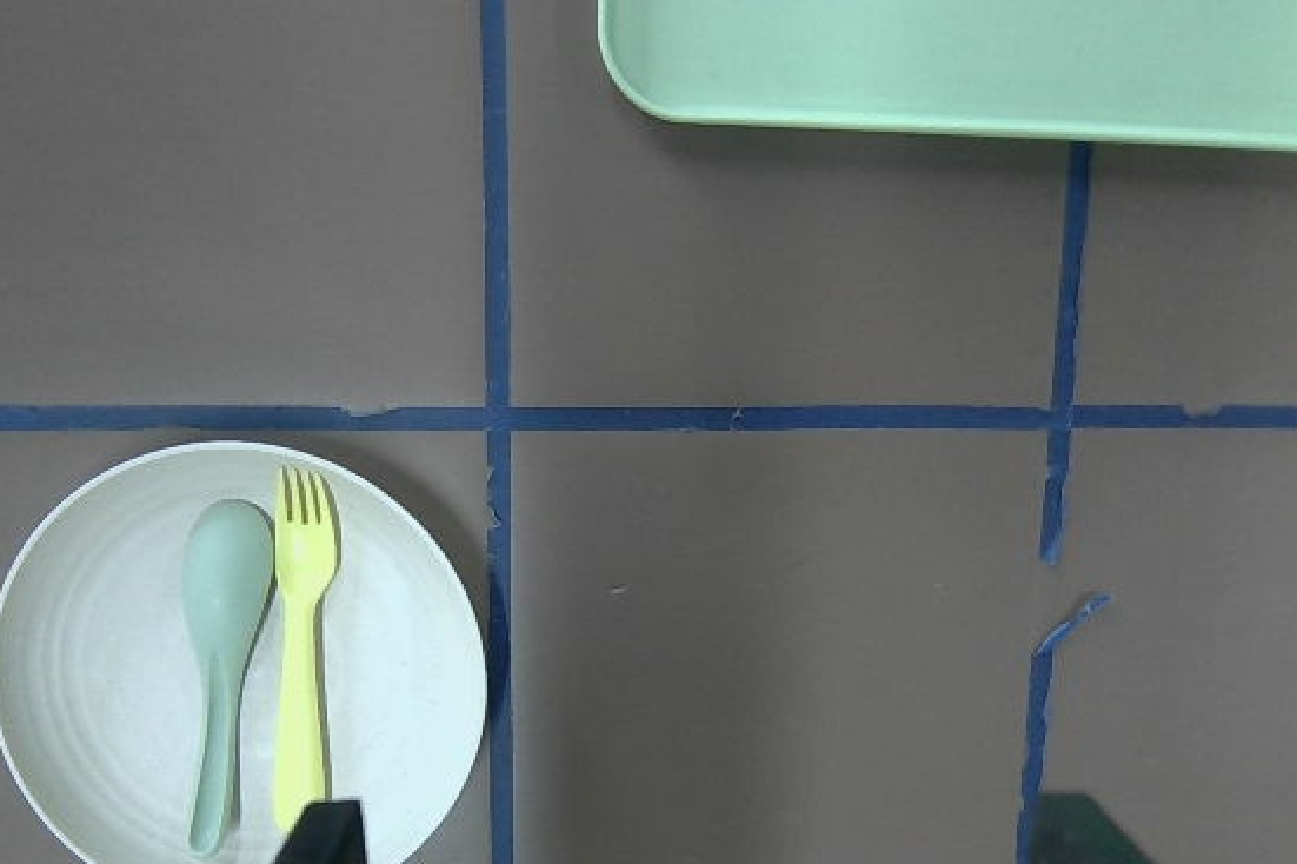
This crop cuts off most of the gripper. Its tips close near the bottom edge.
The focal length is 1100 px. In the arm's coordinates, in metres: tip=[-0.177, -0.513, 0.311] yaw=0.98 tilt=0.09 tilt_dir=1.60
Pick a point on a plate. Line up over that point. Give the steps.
Plate: at (403, 683)
Spot straight below the gripper: (605, 541)
Gap right in the image ~ -0.087 m
Gap up in the image ~ -0.059 m
Image right, in the arm's axes = (cos(yaw), sin(yaw)) = (cos(0.98), sin(0.98)) = (0.557, 0.830)
Image up, in the arm's axes = (-sin(yaw), cos(yaw)) = (-0.830, 0.557)
Move = gap right * image right + gap up * image up = -0.087 * (0.557, 0.830) + (-0.059) * (-0.830, 0.557) = (0.001, -0.105) m
New position = tip + move = (-0.177, -0.513) + (0.001, -0.105) = (-0.176, -0.618) m
Length of the move = sqrt(0.001**2 + (-0.105)**2) = 0.105 m
Lined up to begin with (within 0.02 m)? 0.105 >= 0.02, so no
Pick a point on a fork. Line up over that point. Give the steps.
Fork: at (302, 674)
Spot straight below the gripper: (605, 541)
Gap right in the image ~ -0.126 m
Gap up in the image ~ -0.051 m
Image right, in the arm's axes = (cos(yaw), sin(yaw)) = (cos(0.98), sin(0.98)) = (0.557, 0.830)
Image up, in the arm's axes = (-sin(yaw), cos(yaw)) = (-0.830, 0.557)
Move = gap right * image right + gap up * image up = -0.126 * (0.557, 0.830) + (-0.051) * (-0.830, 0.557) = (-0.028, -0.133) m
New position = tip + move = (-0.177, -0.513) + (-0.028, -0.133) = (-0.205, -0.646) m
Length of the move = sqrt((-0.028)**2 + (-0.133)**2) = 0.136 m
Lined up to begin with (within 0.02 m)? 0.136 >= 0.02, so no
